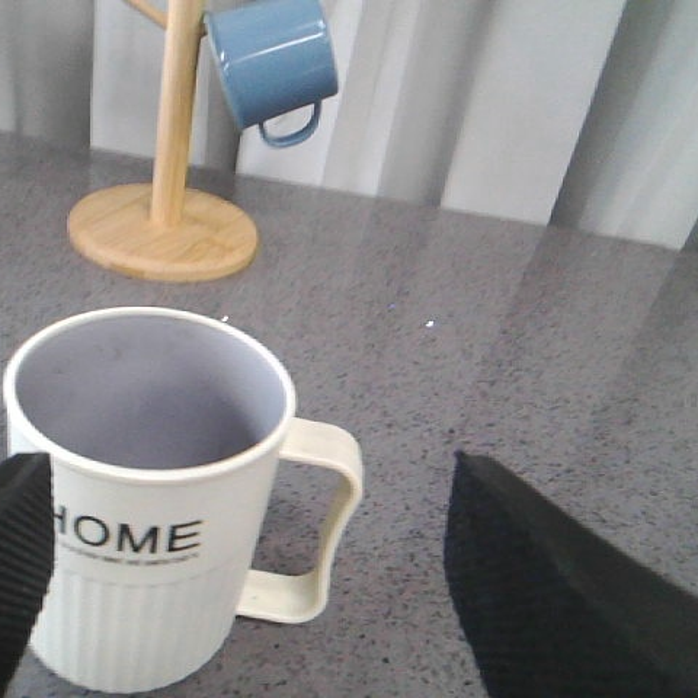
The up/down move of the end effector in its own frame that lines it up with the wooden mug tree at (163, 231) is 1.5 inches down.
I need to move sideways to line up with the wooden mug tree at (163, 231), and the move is 2.6 inches to the left.
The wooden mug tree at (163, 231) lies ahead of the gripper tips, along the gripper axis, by 15.3 inches.
